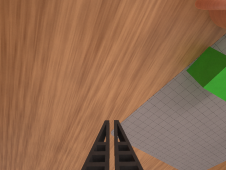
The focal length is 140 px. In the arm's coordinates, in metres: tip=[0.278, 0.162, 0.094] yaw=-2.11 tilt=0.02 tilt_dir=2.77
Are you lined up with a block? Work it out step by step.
Block: pixel (210, 71)
Where the gripper would land: (111, 67)
Offset right in the image ≈ 0.139 m
Offset up in the image ≈ 0.011 m (measured parallel to the ground, though from here the point appears below the landing spot)
Image right, in the arm's axes = (cos(yaw), sin(yaw)) = (cos(-2.11), sin(-2.11)) = (-0.513, -0.858)
Image up, in the arm's axes = (-sin(yaw), cos(yaw)) = (0.858, -0.513)
Move = offset right × image right + offset up × image up = 0.139 × (-0.513, -0.858) + 0.011 × (0.858, -0.513) = (-0.062, -0.125) m
Goal = tip + move = (0.278, 0.162) + (-0.062, -0.125) = (0.216, 0.037) m
Distance to move = √((-0.062)² + (-0.125)²) = 0.140 m
Lined up (within 0.02 m)? 0.140 ≥ 0.02, so no
